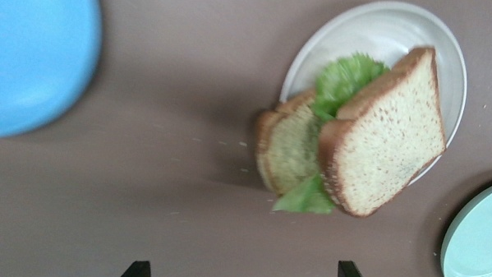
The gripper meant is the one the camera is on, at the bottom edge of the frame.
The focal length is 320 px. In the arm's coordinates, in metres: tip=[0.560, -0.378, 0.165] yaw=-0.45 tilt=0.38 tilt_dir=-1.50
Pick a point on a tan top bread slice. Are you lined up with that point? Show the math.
Tan top bread slice: at (386, 135)
Spot straight below the gripper: (221, 142)
Error right in the image ≈ 0.128 m
Error up in the image ≈ 0.027 m
Image right, in the arm's axes = (cos(yaw), sin(yaw)) = (cos(-0.45), sin(-0.45)) = (0.900, -0.435)
Image up, in the arm's axes = (-sin(yaw), cos(yaw)) = (0.435, 0.900)
Move = error right × image right + error up × image up = 0.128 × (0.900, -0.435) + 0.027 × (0.435, 0.900) = (0.127, -0.031) m
Target = tip + move = (0.560, -0.378) + (0.127, -0.031) = (0.687, -0.409) m
Distance to move = √(0.127² + (-0.031)²) = 0.131 m
Lined up (within 0.02 m)? 0.131 ≥ 0.02, so no
